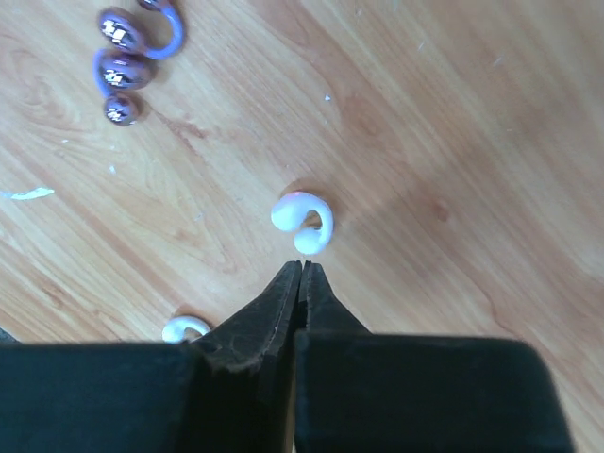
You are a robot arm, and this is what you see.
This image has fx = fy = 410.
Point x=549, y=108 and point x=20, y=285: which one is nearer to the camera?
point x=549, y=108
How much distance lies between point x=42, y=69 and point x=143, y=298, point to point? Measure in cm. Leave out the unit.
12.1
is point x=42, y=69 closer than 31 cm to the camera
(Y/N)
Y.
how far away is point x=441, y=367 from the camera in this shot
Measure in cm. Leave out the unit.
3.2
